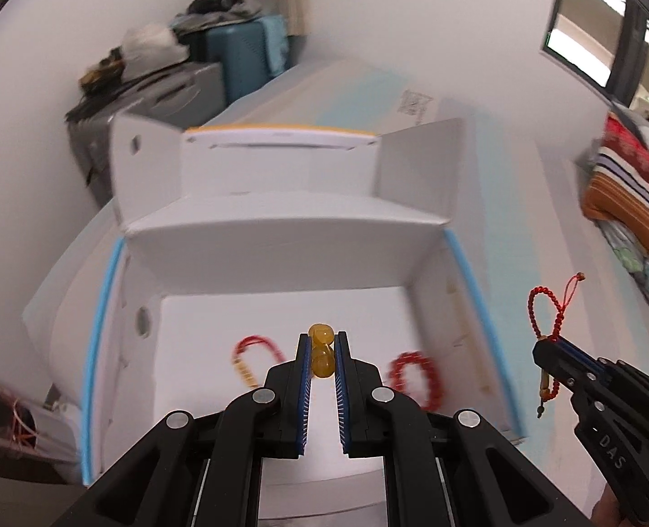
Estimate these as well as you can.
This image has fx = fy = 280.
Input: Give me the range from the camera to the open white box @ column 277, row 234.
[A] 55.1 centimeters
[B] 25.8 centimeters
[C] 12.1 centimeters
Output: [B] 25.8 centimeters
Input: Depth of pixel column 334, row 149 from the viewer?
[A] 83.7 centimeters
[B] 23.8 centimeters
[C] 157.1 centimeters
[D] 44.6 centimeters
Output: [D] 44.6 centimeters
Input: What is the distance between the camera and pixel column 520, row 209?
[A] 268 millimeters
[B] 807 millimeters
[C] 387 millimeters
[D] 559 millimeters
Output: [D] 559 millimeters
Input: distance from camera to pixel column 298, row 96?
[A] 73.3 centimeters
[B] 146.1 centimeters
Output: [A] 73.3 centimeters
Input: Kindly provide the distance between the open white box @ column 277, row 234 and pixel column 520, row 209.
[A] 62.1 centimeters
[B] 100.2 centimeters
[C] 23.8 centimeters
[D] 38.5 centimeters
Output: [A] 62.1 centimeters
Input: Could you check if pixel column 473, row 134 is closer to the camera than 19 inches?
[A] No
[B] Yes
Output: [A] No
